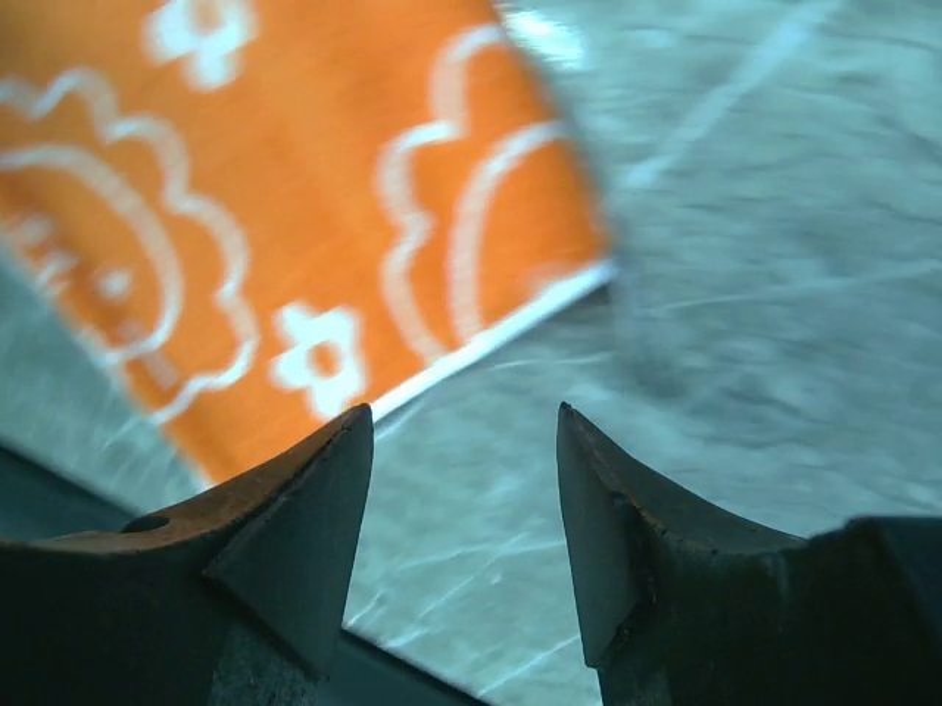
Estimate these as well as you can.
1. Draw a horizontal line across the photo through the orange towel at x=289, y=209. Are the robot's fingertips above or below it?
below
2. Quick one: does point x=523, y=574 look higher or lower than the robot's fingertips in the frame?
lower
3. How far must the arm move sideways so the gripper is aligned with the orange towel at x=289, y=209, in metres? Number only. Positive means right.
-0.070
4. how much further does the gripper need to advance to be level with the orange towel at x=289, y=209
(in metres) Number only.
0.103
